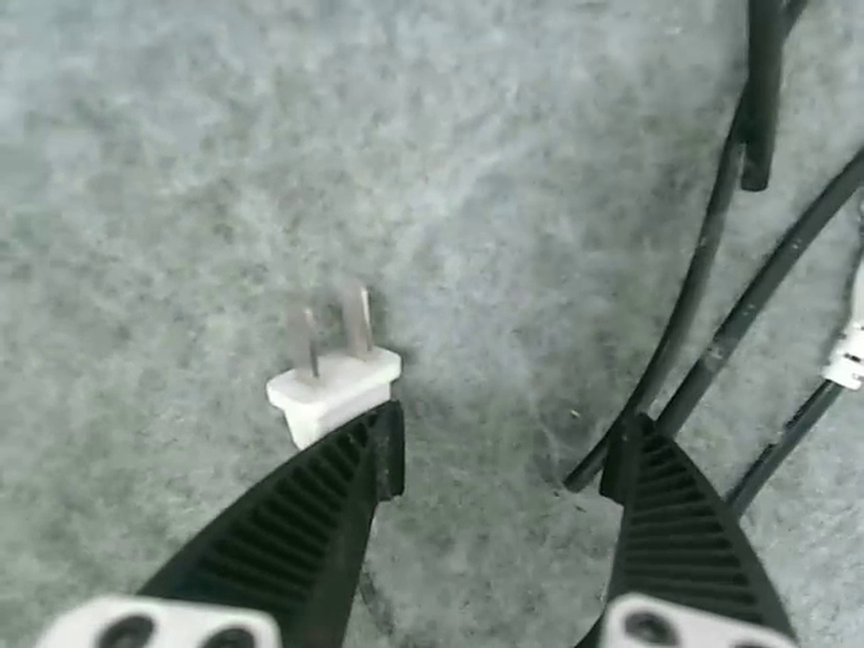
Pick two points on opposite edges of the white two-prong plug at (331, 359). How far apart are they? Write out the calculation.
Real span ~ 2.4 cm
Edge pixels: (267, 397), (371, 337)
Span in the image = sqrt((371 - 267)**2 + (397 - 337)**2) = 120 px
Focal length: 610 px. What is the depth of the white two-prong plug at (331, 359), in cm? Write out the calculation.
Distance from the camera = focal length * real span / span in the image = 610 * 2.4 / 120 = 12.2 cm
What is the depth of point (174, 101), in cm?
10.4
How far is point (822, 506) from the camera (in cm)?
18.2
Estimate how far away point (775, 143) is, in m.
0.136
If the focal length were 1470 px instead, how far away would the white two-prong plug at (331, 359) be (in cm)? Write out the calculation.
Distance from the camera = focal length * real span / span in the image = 1470 * 2.4 / 120 = 29.4 cm
